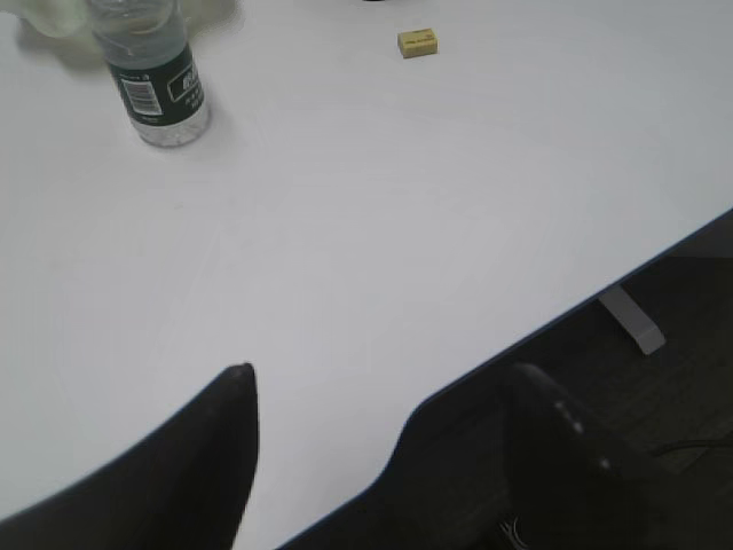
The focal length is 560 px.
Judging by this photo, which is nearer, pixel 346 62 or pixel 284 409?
pixel 284 409

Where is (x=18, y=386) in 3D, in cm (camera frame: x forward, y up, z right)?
(33.1, -7.7, -20.2)

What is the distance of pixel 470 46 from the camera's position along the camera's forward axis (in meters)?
0.508

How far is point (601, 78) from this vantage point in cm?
48.9

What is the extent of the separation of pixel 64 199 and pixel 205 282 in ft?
0.419

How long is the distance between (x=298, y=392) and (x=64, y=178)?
24.0 cm

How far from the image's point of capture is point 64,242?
1.264 ft

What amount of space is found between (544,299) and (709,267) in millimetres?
990

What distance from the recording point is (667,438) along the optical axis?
976mm

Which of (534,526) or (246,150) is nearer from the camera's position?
(534,526)

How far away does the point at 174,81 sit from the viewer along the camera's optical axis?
389 millimetres

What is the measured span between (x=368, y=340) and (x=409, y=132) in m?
0.183

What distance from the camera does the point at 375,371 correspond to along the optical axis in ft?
1.120

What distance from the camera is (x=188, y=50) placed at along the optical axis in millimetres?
392

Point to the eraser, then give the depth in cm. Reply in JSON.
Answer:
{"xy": [417, 42], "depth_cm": 49.5}

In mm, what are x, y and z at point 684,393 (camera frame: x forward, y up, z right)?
(1020, -251, 570)

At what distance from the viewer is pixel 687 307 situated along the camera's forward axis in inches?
43.86

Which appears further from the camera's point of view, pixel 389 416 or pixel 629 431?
pixel 629 431
